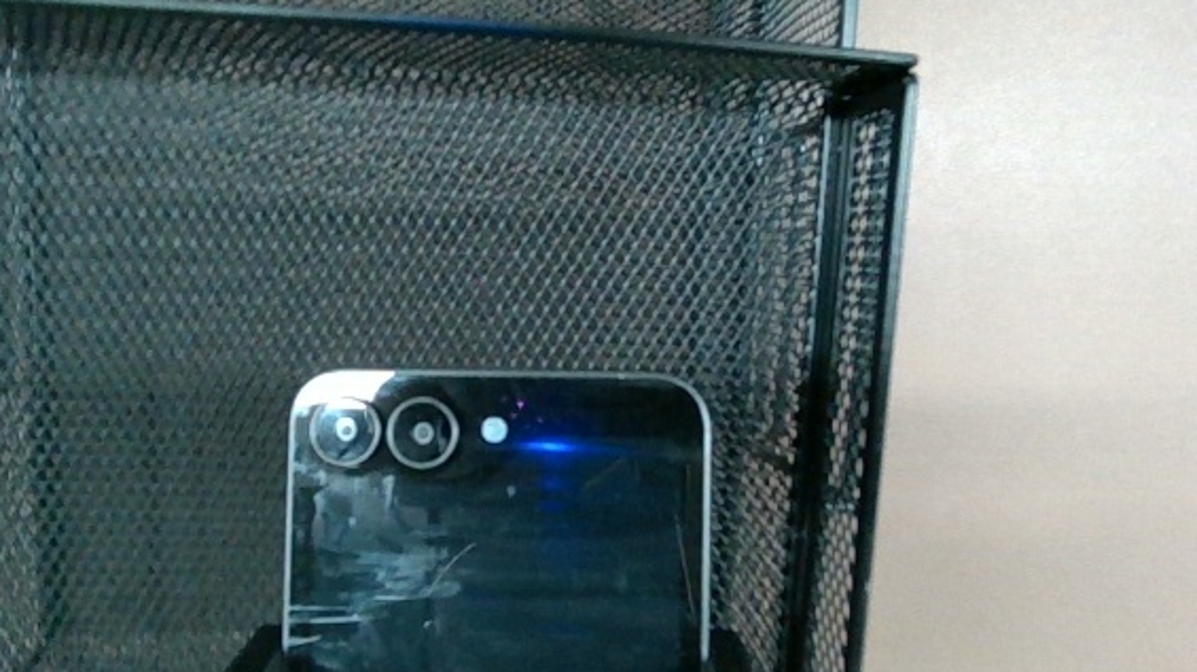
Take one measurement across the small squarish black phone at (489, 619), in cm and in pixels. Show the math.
Physical size: about 7.6 cm
Opposite edges: (284, 616), (707, 623)
Size in the image = sqrt((707 - 284)^2 + (623 - 616)^2) = 423 px
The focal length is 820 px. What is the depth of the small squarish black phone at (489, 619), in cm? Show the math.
Depth = focal length * physical size / size in the image = 820 * 7.6 / 423 = 14.7 cm
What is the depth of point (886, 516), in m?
0.321
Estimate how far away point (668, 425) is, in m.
0.151
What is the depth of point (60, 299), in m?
0.284
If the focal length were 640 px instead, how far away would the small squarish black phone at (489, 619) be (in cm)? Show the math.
Depth = focal length * physical size / size in the image = 640 * 7.6 / 423 = 11.5 cm
